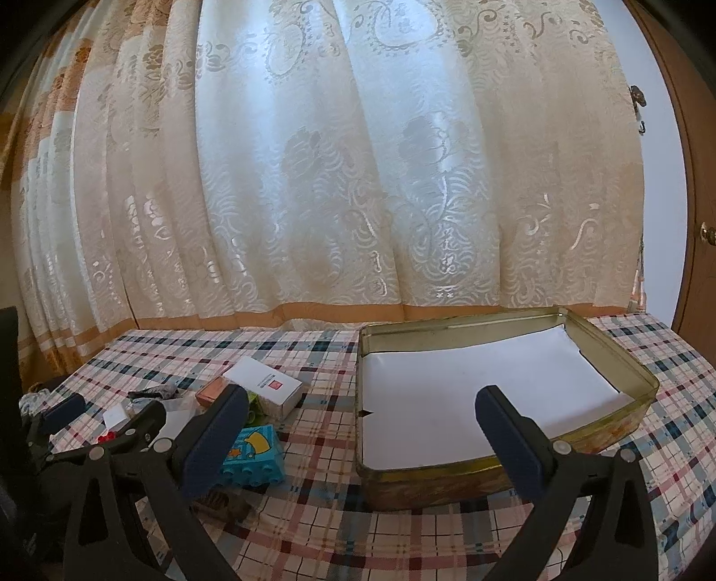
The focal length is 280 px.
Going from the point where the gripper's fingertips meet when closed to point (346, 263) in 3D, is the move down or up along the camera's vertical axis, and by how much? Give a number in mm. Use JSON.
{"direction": "up", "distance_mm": 100}

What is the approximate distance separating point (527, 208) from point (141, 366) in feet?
2.109

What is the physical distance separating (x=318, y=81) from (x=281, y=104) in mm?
82

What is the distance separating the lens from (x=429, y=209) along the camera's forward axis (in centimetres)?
33.2

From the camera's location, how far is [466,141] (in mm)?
278

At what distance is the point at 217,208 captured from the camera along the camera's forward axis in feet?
1.135

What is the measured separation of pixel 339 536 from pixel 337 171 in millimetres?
374

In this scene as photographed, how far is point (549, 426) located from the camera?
0.191 metres

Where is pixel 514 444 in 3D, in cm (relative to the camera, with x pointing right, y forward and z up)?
(4.8, 6.9, -4.3)

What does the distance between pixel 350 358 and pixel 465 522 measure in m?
0.242

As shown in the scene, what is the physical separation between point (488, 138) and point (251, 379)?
16.24 inches

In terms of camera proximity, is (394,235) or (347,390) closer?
(347,390)

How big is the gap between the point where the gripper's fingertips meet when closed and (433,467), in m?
0.068

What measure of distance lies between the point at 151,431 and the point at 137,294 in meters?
0.503

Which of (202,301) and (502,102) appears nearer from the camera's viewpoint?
(502,102)

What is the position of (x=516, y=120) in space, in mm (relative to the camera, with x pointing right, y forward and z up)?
(212, 264, 255)

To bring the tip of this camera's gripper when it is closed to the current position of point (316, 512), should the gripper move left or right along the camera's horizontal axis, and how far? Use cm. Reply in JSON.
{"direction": "left", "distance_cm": 3.3}

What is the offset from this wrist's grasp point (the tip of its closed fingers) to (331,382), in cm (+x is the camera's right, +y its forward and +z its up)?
(-3.4, 17.3, -4.8)

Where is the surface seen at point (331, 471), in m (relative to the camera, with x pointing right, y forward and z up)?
(-0.023, 0.192, -0.131)

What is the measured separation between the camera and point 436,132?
0.929ft

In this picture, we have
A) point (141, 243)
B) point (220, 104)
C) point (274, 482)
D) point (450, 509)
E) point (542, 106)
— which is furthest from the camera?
point (141, 243)

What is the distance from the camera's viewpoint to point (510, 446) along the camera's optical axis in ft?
0.233

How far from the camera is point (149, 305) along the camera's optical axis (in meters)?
0.460

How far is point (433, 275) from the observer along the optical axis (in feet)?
1.226

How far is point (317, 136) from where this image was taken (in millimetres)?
304

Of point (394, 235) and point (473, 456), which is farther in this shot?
point (394, 235)

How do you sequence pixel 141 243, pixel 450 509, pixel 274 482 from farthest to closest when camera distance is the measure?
pixel 141 243 → pixel 274 482 → pixel 450 509
